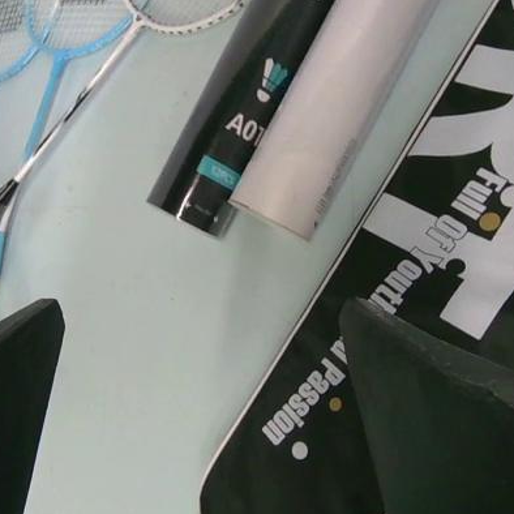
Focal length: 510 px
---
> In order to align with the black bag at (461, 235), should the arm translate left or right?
Right.
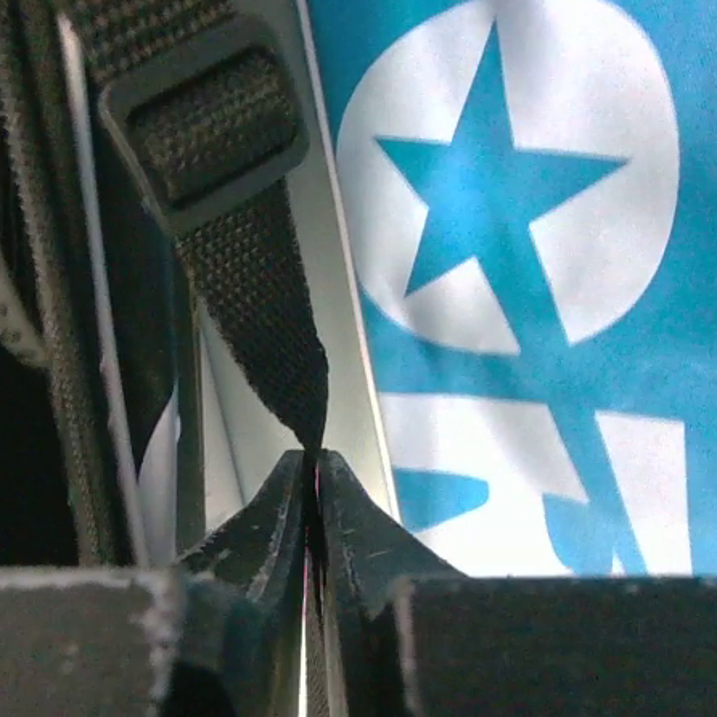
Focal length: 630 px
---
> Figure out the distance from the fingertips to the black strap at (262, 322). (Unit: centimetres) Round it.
5 cm.
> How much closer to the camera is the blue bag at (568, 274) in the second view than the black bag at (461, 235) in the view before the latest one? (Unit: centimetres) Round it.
16 cm.
